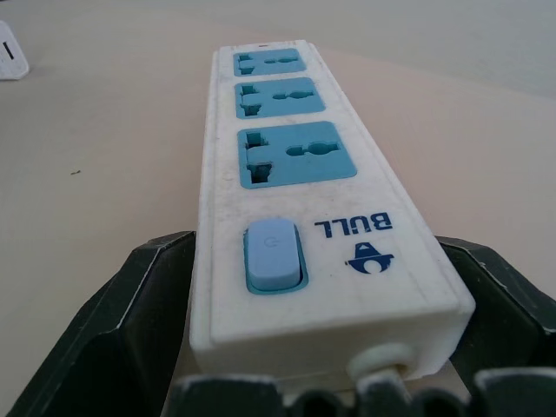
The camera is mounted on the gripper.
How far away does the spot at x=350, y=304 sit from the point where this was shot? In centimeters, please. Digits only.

6.4

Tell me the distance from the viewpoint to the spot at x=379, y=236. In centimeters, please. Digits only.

7.4

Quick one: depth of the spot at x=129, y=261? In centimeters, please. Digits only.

7.2

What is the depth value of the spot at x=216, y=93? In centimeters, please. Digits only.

13.0

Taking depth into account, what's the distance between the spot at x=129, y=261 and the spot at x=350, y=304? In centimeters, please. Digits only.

4.6

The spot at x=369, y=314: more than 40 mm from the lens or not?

yes

